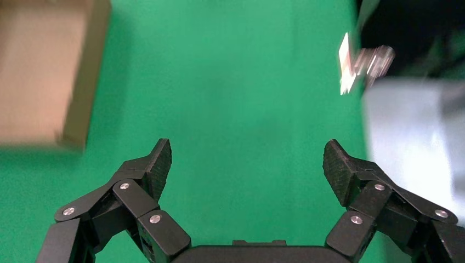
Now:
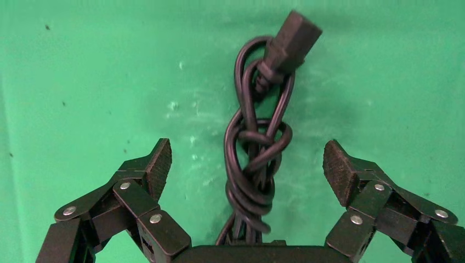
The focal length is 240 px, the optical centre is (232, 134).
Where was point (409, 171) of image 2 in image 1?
out of view
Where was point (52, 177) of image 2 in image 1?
out of view
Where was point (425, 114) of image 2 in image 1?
out of view
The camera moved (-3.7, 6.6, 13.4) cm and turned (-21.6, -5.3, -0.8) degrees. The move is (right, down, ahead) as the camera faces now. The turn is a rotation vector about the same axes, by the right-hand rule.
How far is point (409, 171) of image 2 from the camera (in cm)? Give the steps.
Match in image 1: out of view, so can't triangulate
Depth ~ 19.4 cm
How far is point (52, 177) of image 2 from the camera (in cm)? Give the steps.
Match in image 1: out of view, so can't triangulate
Depth ~ 21.0 cm
